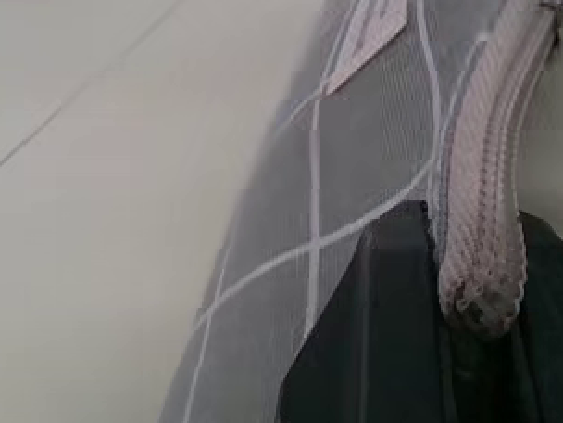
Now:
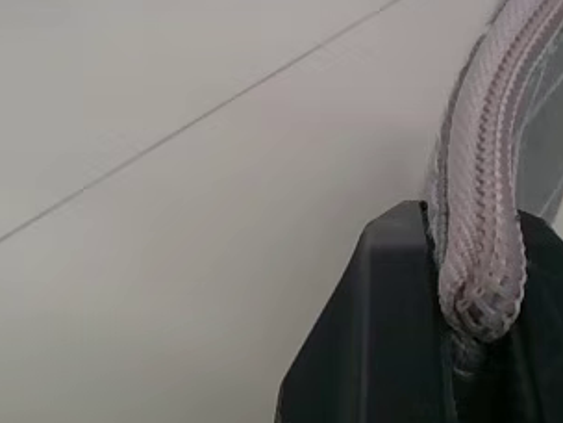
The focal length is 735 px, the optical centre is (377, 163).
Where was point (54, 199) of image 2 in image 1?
[95, 91]
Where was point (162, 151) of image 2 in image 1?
[175, 30]
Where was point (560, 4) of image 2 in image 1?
moved
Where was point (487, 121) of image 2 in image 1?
moved
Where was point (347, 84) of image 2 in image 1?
out of view
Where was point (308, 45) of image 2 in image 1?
out of view
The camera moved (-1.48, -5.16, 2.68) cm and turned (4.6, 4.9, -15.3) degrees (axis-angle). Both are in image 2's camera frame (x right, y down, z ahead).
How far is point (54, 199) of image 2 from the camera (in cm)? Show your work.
Same point in image 1: (95, 91)
Lens distortion: small
With the camera's turn undone = (95, 91) rotated by (-4.6, -4.9, 15.3) degrees = (46, 66)
Parallax in y = 66 - 199 = -133 px
Pixels from centre = 66 - 163 = -97 px
Depth = (focal length * move down - pixels from centre * move ahead) / parallax = (735 * (-5.16) - (-97) * 2.68) / (-133) = (-3792.6 - (-259.96)) / (-133) = -3532.64 / (-133) = 26.6 cm
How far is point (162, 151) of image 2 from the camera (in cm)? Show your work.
Same point in image 1: (175, 30)
Lens distortion: small
With the camera's turn undone = (175, 30) rotated by (-4.6, -4.9, 15.3) degrees = (145, 30)
Parallax in y = 30 - 151 = -121 px
Pixels from centre = 30 - 163 = -133 px
Depth = (focal length * move down - pixels from centre * move ahead) / parallax = (735 * (-5.16) - (-133) * 2.68) / (-121) = (-3792.6 - (-356.44)) / (-121) = -3436.16 / (-121) = 28.4 cm
